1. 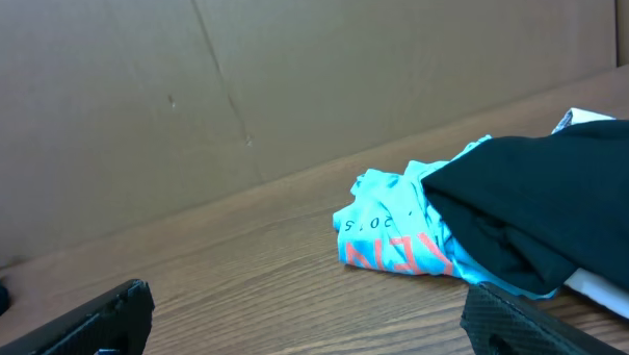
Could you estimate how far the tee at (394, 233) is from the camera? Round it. 34 centimetres
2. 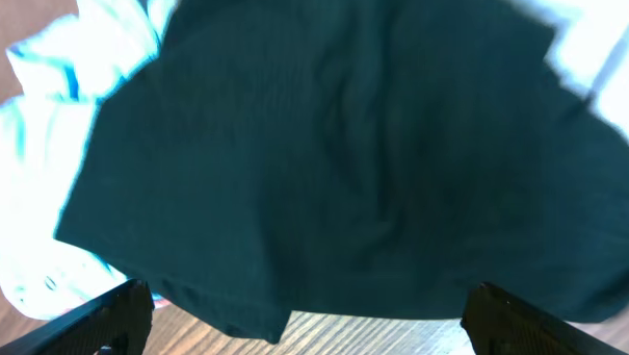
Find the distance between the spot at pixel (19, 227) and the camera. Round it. 23 centimetres
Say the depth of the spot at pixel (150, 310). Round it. 10 centimetres
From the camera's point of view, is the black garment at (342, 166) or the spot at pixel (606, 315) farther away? the spot at pixel (606, 315)
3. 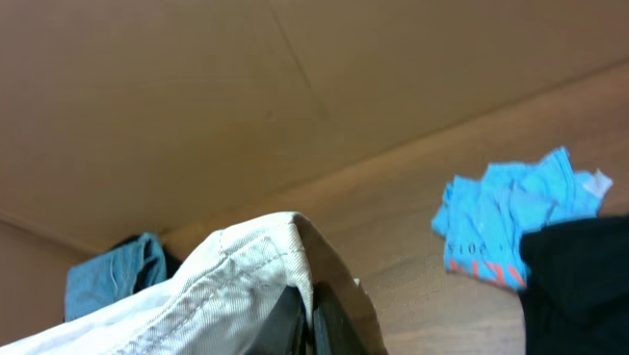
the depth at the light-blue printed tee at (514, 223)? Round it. 49 centimetres
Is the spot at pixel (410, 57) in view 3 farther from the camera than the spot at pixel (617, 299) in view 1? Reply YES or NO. YES
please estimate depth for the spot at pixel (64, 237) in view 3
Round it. 93 centimetres
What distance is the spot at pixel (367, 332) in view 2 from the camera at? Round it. 24 centimetres
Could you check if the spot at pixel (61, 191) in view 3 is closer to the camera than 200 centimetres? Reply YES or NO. YES
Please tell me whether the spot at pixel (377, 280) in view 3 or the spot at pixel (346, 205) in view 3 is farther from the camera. the spot at pixel (346, 205) in view 3
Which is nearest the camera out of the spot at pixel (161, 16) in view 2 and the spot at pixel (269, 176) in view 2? the spot at pixel (269, 176) in view 2
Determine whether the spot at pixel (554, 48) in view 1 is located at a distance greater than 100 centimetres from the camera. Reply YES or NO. NO
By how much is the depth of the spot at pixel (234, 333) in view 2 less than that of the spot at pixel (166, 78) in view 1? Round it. 37 centimetres
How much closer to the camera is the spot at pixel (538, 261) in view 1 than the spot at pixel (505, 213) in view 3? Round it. 28 centimetres
